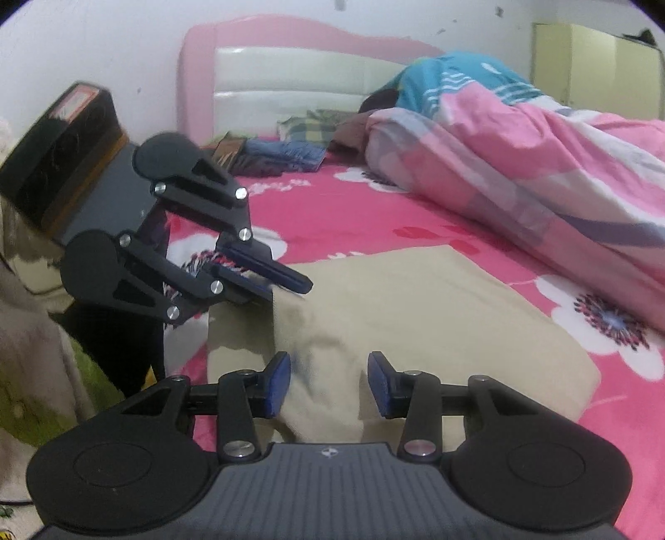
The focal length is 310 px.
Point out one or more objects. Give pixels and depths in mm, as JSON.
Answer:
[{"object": "pink headboard", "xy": [291, 75], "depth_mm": 1046}, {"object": "beige garment", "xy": [416, 316], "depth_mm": 212}, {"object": "pink flowered bed sheet", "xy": [341, 224], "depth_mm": 475}]

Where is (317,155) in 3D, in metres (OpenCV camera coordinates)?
(-0.033, -0.353, 0.796)

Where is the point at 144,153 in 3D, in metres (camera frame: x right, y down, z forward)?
(-0.123, -0.088, 0.167)

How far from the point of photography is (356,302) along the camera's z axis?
0.213m

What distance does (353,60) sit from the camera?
1.113m

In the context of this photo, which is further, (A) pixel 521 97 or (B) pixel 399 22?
(B) pixel 399 22

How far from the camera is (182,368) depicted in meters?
0.245

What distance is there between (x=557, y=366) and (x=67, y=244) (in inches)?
14.33

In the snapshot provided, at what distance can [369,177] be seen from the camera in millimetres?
759

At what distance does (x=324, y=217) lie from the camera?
0.497 m

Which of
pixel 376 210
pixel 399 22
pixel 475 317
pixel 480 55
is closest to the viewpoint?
pixel 475 317

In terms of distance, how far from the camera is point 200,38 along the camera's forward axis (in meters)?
0.847

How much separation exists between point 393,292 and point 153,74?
4.195 feet

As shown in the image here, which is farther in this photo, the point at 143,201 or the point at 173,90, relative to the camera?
the point at 173,90

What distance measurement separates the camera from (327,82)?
3.667ft

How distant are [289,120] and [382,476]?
4.120 feet

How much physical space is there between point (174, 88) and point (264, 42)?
401 millimetres

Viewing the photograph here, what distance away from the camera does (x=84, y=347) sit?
313 mm
